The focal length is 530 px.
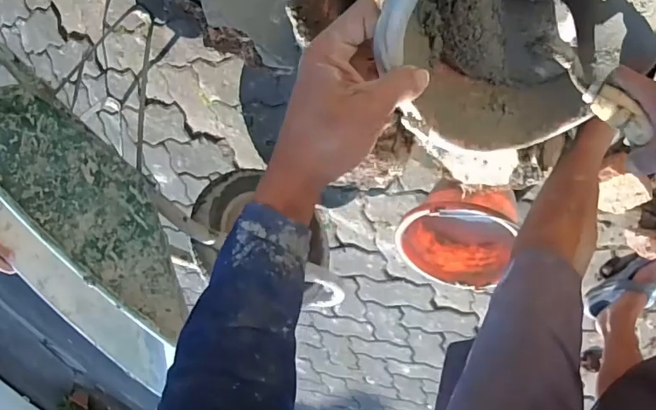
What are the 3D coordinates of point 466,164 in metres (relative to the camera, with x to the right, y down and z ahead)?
(0.195, -0.059, 0.724)

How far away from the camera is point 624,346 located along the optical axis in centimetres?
84.0

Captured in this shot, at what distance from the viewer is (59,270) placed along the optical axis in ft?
3.903

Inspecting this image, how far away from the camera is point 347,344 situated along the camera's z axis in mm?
1788

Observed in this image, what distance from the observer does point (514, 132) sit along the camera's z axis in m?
0.434

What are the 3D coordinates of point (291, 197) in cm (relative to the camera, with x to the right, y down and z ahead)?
(-2.3, -0.5, 32.7)

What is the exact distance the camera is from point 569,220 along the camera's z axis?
58.4 cm

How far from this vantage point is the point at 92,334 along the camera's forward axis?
1156mm

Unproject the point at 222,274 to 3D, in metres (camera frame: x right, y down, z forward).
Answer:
(-0.068, 0.042, 0.325)

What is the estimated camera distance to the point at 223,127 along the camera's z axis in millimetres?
1263

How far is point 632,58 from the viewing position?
37.8cm

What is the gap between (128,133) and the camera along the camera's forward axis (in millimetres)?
1372
